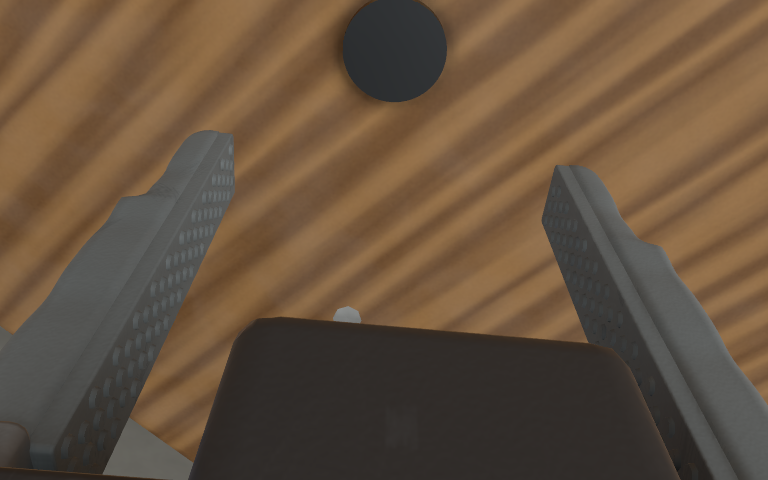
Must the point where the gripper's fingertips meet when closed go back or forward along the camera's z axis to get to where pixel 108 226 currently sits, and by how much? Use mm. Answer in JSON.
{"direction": "back", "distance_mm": 49}

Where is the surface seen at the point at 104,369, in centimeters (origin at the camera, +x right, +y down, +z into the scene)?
(-3.9, 1.8, 9.1)

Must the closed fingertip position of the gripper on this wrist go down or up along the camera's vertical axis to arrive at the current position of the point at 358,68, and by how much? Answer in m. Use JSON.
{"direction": "up", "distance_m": 0.057}

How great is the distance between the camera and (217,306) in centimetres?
35.4

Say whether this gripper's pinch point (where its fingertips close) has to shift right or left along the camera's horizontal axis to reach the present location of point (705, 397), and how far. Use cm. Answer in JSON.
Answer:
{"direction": "right", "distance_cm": 4.4}

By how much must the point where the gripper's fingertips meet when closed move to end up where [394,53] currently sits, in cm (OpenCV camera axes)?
(0.2, -6.3, 10.6)

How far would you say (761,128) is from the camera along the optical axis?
0.294 m

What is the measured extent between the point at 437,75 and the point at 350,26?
4.2 centimetres

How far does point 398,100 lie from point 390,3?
0.041m

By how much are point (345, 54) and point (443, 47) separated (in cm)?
4.1

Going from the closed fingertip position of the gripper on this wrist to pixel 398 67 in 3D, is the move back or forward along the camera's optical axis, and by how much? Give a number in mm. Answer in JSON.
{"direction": "forward", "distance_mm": 109}

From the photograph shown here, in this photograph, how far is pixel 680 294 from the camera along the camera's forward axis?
0.384ft

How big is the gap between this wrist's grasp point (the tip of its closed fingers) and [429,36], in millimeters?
124

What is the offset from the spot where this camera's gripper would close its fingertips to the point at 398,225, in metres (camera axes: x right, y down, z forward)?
(0.005, 0.009, 0.157)

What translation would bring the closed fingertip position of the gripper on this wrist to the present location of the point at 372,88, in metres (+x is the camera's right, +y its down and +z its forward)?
(-0.007, -0.050, 0.114)

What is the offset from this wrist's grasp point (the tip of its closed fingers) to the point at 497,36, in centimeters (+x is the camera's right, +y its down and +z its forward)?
(4.6, -7.0, 10.8)

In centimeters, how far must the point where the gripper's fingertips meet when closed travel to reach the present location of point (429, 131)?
13.6

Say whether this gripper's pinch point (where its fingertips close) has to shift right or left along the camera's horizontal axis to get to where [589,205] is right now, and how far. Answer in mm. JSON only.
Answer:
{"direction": "right", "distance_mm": 44}

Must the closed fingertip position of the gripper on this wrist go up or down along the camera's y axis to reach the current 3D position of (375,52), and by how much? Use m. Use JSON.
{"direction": "up", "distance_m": 0.063}

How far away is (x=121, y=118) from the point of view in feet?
0.979
